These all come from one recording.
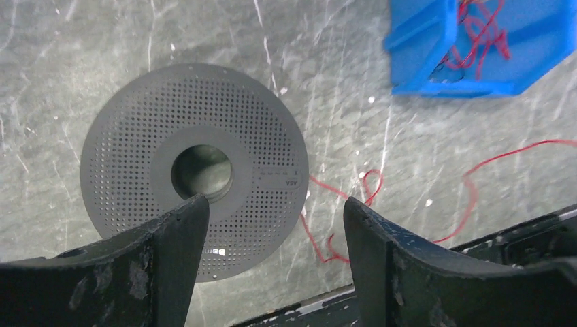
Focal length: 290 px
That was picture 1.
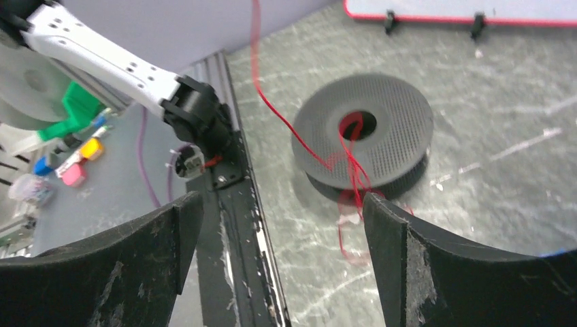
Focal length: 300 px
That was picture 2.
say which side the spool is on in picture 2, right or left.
right
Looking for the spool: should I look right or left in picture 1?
left
